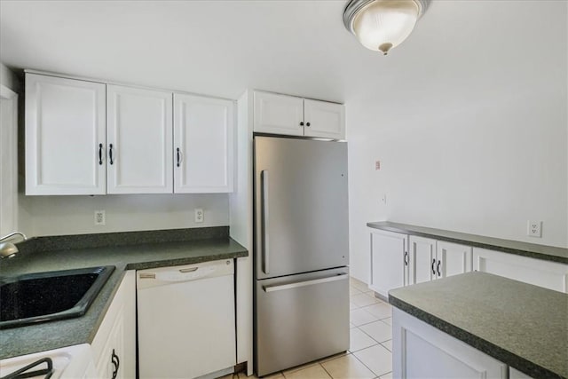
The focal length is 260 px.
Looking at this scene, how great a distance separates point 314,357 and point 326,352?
4.3 inches

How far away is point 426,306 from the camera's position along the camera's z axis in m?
0.93

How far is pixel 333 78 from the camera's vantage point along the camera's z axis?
5.84 feet

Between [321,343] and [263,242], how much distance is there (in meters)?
0.98

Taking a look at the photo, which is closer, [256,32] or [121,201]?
[256,32]

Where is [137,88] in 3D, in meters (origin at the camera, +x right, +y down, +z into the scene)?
(-1.06, -0.73, 1.90)

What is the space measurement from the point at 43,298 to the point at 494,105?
3466 millimetres

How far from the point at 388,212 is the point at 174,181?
2.57 m

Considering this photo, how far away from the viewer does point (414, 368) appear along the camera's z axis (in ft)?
3.14

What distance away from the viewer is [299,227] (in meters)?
2.01

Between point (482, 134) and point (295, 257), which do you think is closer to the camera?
point (295, 257)

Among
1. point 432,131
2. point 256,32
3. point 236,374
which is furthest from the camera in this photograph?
point 432,131

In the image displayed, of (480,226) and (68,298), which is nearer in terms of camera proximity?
(68,298)

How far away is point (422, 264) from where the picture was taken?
259 cm

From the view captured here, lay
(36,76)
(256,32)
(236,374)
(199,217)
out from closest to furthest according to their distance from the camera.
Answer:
(256,32), (36,76), (236,374), (199,217)

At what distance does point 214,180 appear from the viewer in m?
2.12

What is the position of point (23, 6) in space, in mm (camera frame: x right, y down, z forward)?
(-1067, -749, 1076)

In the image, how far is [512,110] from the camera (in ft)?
7.16

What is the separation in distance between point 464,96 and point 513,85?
1.00 ft

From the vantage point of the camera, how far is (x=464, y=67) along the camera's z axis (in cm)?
165

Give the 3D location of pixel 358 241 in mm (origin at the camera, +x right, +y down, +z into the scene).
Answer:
(1097, 766, 3844)

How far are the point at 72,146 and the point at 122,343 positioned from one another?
1.28 meters

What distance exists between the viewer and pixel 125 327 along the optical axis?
1.55 metres
